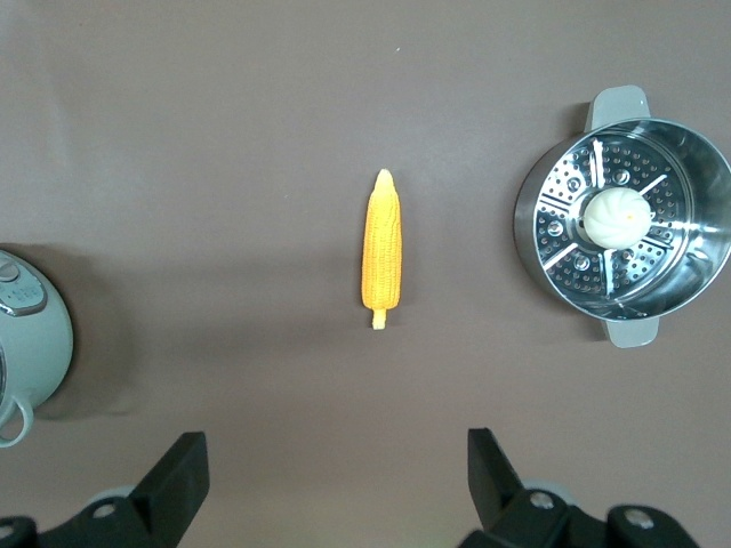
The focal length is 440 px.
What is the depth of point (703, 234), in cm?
55.4
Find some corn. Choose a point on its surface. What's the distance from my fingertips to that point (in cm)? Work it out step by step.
Where the fingertips would meet: pixel (339, 436), depth ≈ 16.4 cm
Corn: pixel (379, 282), depth ≈ 56.7 cm
Forward = object depth − fingertip depth = 56.7 − 16.4 = 40.3 cm
Right of the fingertips ≈ 2.5 cm
Down from the fingertips ≈ -5.1 cm
Straight-line distance = √(forward² + right² + down²) = √(40.3² + 2.5² + (-5.1)²) = 40.7 cm
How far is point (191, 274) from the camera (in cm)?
60.9
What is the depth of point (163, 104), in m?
0.57
